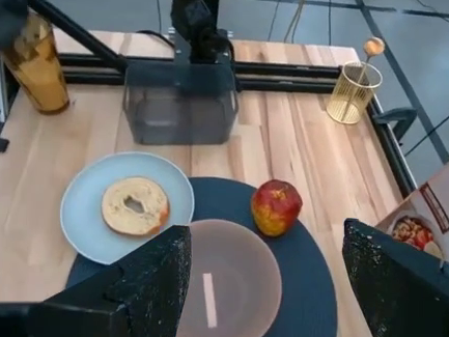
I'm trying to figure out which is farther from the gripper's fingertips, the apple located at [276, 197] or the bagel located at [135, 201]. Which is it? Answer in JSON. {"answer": "bagel"}
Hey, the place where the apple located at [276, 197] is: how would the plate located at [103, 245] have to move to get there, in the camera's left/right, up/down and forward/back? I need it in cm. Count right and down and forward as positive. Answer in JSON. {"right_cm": 24.8, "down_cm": -6.8, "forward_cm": 0.6}
